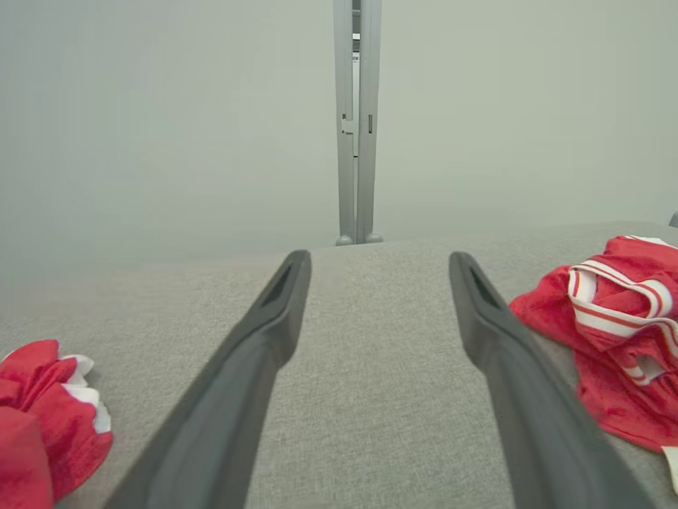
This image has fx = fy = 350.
How far from the garment at pixel (x=663, y=346) is pixel (x=400, y=314)?
(a) 200 mm
(b) 56 mm
(c) 106 mm
(a) 200 mm
How much more depth does pixel (x=428, y=95) have than pixel (x=371, y=437)?
(a) 444 mm
(b) 1215 mm
(c) 734 mm
(d) 2010 mm
(a) 444 mm
From where the camera stands, is the garment at pixel (x=663, y=346) or pixel (x=558, y=261) closer?
(a) the garment at pixel (x=663, y=346)
(b) pixel (x=558, y=261)
(a) the garment at pixel (x=663, y=346)
Tell me how far it is between pixel (x=171, y=188) and pixel (x=558, y=261).
(a) 1094 mm
(b) 676 mm
(b) 676 mm
Which sits further from the lens, pixel (x=499, y=210) or pixel (x=171, y=188)?
(a) pixel (x=171, y=188)
(b) pixel (x=499, y=210)
(b) pixel (x=499, y=210)
how far away is pixel (x=400, y=314) from the camera in this shot
(a) 156 mm
(b) 331 mm
(b) 331 mm
What's the distance to pixel (x=234, y=303) from the camera position?
(a) 179 mm
(b) 45 mm
(c) 358 mm
(d) 90 mm
(c) 358 mm
what's the real distance pixel (x=428, y=95) to pixel (x=234, y=303)
(a) 880 mm
(b) 564 mm
(b) 564 mm
